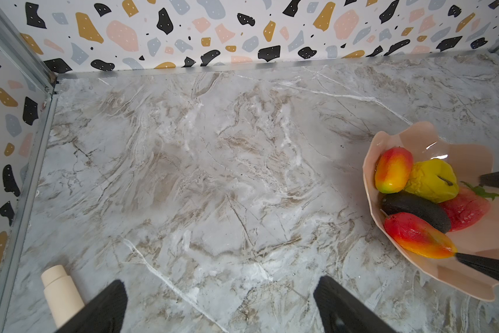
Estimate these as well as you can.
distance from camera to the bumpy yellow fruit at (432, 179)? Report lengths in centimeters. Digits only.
29.8
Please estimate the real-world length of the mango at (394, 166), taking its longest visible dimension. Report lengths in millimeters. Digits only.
76
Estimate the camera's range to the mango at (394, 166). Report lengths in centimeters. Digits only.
30.7
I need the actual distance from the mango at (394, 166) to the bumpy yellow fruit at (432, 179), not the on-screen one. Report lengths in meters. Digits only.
0.055
